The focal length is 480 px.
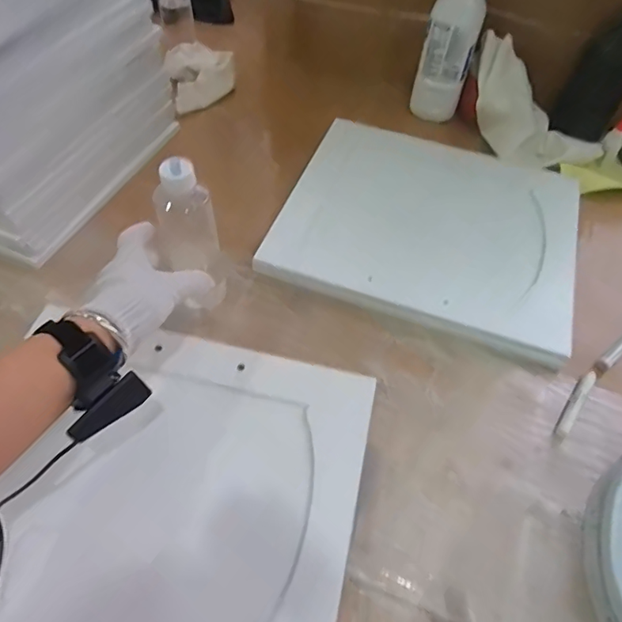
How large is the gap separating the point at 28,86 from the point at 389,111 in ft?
2.162

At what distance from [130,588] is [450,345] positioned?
15.93 inches

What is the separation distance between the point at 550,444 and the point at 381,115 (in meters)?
0.719

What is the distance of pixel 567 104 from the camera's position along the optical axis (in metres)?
0.761

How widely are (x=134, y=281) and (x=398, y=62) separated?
2.322 ft

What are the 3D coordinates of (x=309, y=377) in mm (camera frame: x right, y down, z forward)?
(-2, 73, 530)

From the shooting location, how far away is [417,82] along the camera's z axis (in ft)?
2.670

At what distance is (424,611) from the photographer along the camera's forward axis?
1.365ft

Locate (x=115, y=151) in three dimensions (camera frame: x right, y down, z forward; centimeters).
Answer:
(-27.6, -22.6, 68.3)

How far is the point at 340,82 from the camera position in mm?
970

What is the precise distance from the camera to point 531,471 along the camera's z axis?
0.495 meters

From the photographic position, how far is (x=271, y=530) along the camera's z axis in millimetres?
445

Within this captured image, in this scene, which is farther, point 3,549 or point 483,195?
point 483,195

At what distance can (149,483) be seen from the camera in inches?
18.53

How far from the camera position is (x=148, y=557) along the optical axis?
0.436 meters

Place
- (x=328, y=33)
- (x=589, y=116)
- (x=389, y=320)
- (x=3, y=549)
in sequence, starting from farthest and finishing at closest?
(x=328, y=33), (x=589, y=116), (x=389, y=320), (x=3, y=549)

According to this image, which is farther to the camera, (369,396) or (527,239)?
(527,239)

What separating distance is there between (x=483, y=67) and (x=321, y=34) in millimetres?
323

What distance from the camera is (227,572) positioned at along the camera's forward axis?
0.427 meters

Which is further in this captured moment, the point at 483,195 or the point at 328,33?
the point at 328,33

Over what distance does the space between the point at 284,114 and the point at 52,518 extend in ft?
2.948

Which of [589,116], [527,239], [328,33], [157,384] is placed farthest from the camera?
[328,33]

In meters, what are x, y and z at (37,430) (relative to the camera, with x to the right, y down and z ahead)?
(-0.208, 0.091, 0.367)
